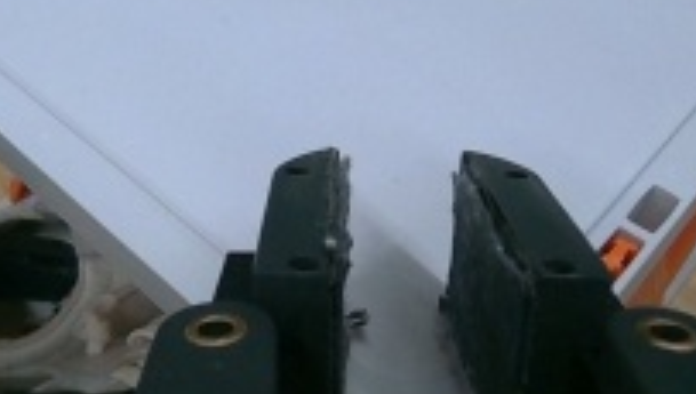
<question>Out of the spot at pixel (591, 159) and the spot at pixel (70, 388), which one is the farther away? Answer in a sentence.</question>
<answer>Seen from the camera, of the spot at pixel (591, 159) and the spot at pixel (70, 388) the further one is the spot at pixel (70, 388).</answer>
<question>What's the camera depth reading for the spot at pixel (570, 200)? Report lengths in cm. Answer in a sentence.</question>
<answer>In this image, the depth of the spot at pixel (570, 200) is roughly 12.5 centimeters.</answer>
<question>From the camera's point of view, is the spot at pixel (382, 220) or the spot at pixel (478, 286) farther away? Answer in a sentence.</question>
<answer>Of the pair the spot at pixel (478, 286) and the spot at pixel (382, 220), the one farther out is the spot at pixel (382, 220).</answer>
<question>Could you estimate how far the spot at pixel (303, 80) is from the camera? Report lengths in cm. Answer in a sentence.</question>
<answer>Looking through the camera, the spot at pixel (303, 80) is about 14.6 centimeters away.</answer>
